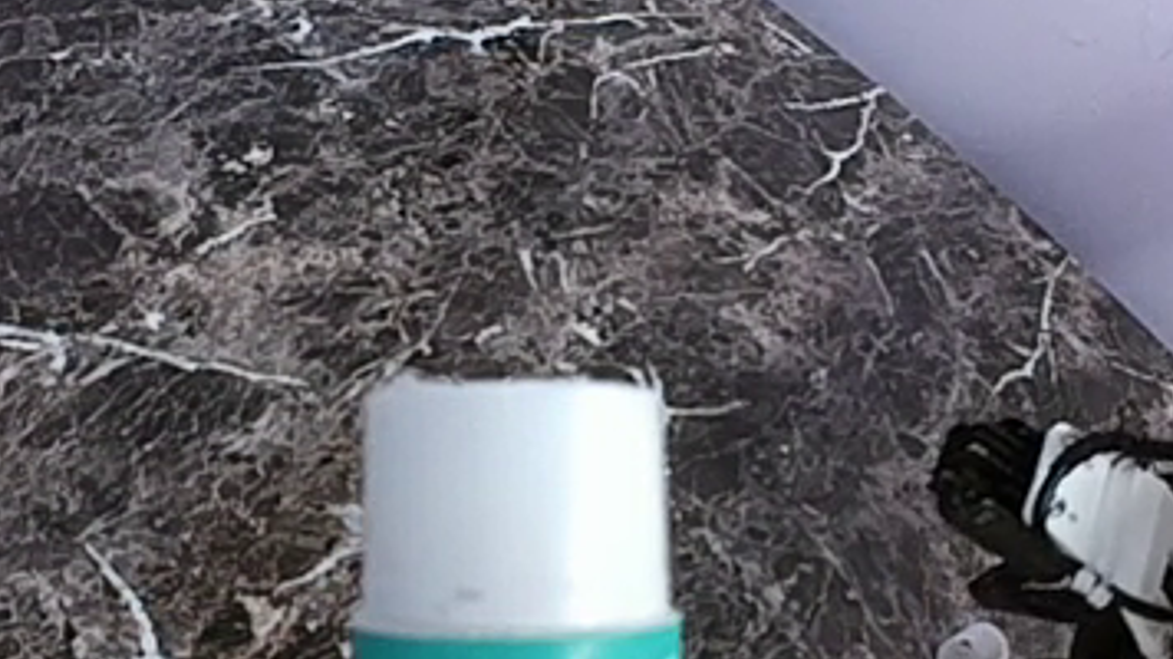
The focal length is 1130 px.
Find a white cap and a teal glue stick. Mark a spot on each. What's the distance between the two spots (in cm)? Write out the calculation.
White cap: pixel (515, 495), depth: about 7.2 cm
Teal glue stick: pixel (515, 630), depth: about 7.1 cm
Gap across the image: about 0.8 cm
Depth gap = 7.2 - 7.1 = 0.1 cm
Straight-line distance = sqrt(gap across the image^2 + depth gap^2) = sqrt(0.8^2 + 0.1^2) = 0.8 cm
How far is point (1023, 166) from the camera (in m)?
0.764
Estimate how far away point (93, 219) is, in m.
0.434
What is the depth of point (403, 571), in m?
0.073
